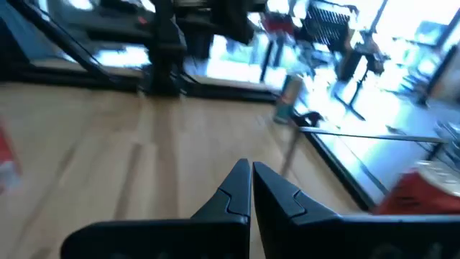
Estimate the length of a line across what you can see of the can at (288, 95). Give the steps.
True size ≈ 13.5 cm
Endpoints: (279, 123), (296, 74)
Size in the image = √((296 - 279)² + (123 - 74)²) = 52 px
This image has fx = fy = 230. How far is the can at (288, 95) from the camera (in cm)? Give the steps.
Depth = focal length · true size / size in the image = 230 · 13.5 / 52 = 59.7 cm
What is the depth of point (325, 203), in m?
0.417
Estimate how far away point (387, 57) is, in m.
2.743
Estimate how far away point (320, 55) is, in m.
3.507
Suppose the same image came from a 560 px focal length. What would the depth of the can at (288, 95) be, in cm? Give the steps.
Depth = focal length · true size / size in the image = 560 · 13.5 / 52 = 145.4 cm
